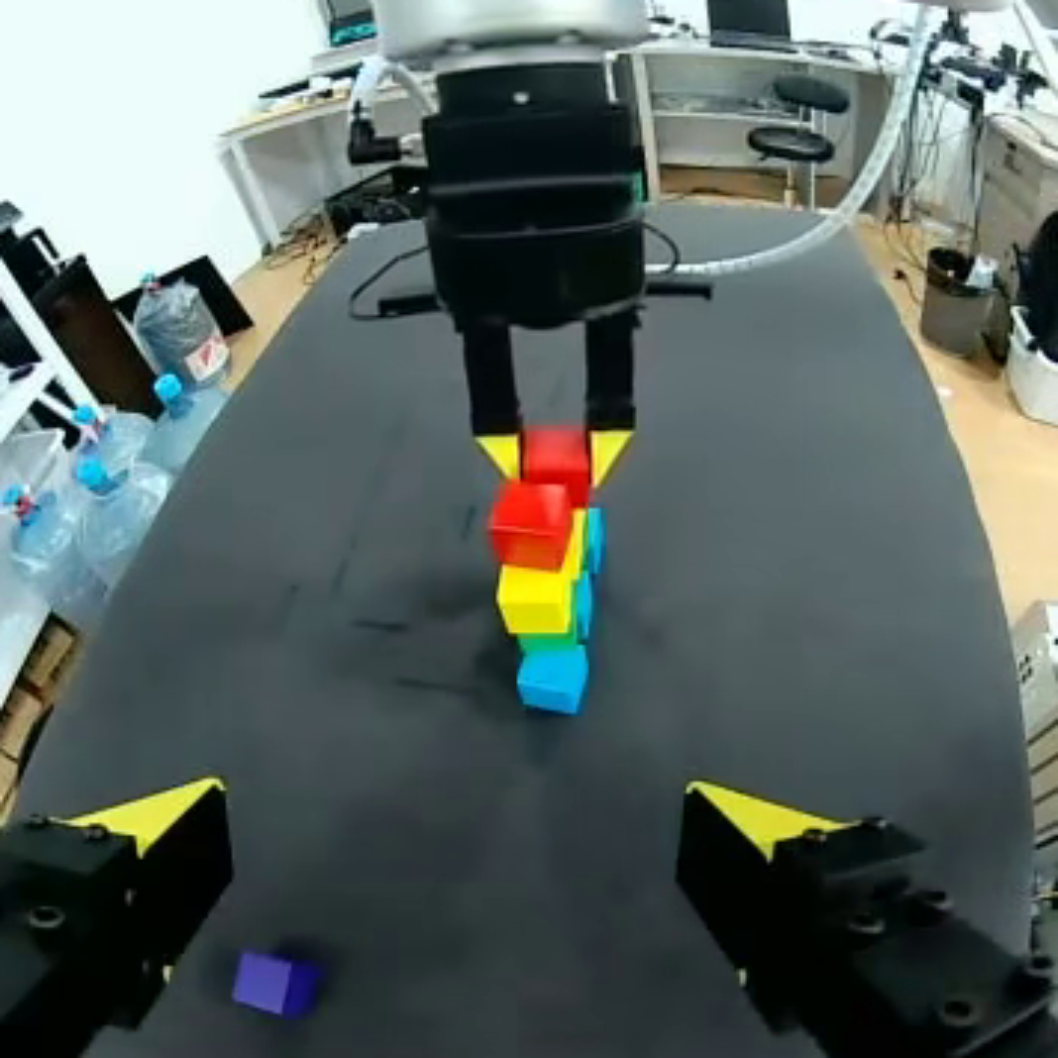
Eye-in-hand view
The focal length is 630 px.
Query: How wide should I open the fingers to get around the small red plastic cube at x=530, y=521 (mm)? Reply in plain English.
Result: Edge to edge, the small red plastic cube at x=530, y=521 spans 34 millimetres.
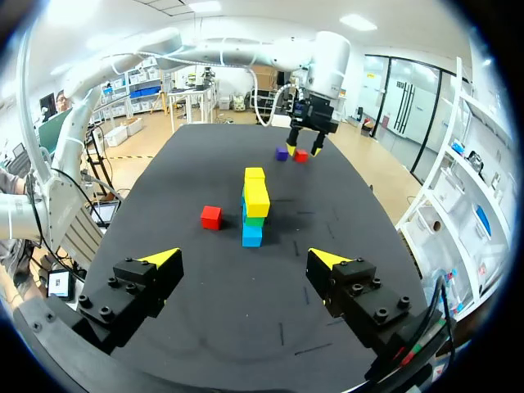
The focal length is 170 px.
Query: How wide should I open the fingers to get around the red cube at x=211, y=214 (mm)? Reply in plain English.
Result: Edge to edge, the red cube at x=211, y=214 spans 36 millimetres.
